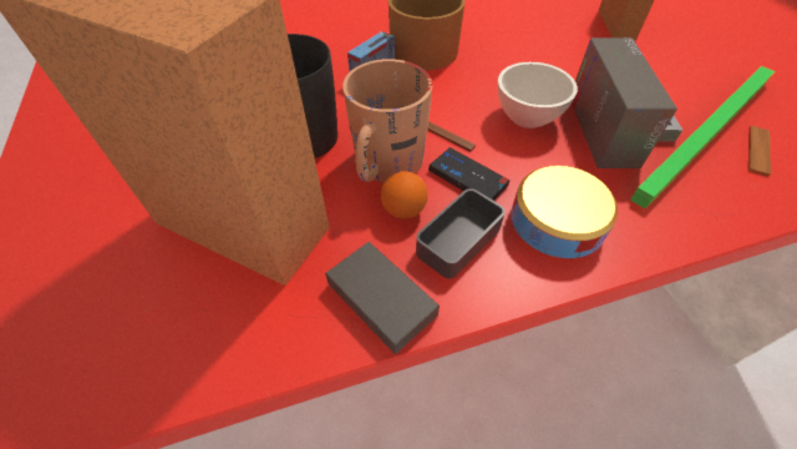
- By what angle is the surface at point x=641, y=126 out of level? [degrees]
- 90 degrees
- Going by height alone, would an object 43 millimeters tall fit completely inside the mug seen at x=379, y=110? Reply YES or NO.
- YES
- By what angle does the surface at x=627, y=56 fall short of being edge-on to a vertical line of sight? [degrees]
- 90 degrees
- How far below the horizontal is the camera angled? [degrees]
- 52 degrees
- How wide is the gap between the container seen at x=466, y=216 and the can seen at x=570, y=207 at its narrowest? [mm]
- 11 millimeters
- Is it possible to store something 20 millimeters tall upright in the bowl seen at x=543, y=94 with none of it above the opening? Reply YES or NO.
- YES
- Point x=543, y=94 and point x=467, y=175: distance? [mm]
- 157 millimeters
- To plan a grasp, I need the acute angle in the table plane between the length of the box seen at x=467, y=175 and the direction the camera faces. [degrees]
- 49 degrees
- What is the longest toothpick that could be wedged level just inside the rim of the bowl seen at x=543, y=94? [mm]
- 75 millimeters
